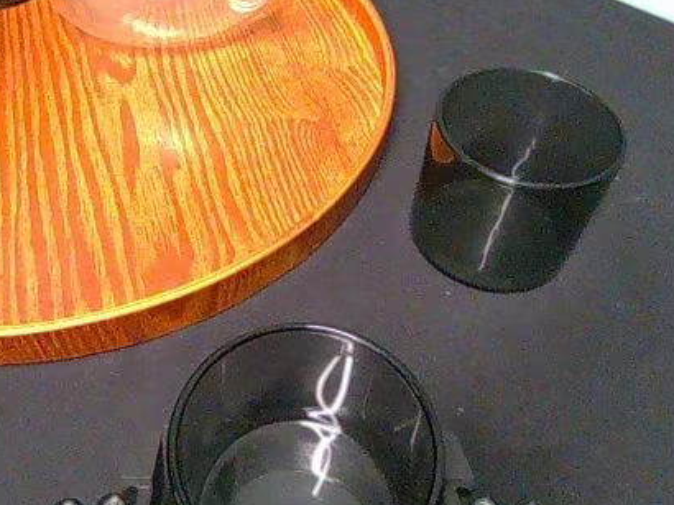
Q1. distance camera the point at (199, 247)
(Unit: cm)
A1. approximately 25.7 cm

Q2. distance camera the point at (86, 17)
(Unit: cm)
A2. approximately 32.2 cm

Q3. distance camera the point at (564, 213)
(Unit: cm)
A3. approximately 22.8 cm

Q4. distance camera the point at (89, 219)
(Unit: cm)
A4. approximately 26.2 cm

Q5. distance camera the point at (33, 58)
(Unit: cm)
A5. approximately 33.3 cm

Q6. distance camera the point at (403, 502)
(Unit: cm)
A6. approximately 17.9 cm

